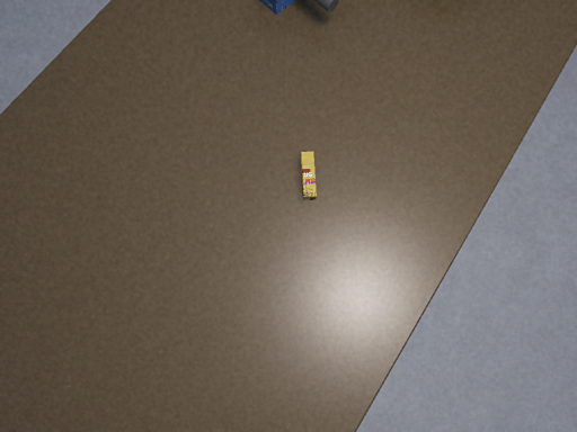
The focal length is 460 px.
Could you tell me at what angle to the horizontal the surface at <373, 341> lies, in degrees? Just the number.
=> 0
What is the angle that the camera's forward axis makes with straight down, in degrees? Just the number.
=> 17
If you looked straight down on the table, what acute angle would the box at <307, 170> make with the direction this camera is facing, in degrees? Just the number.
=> 3
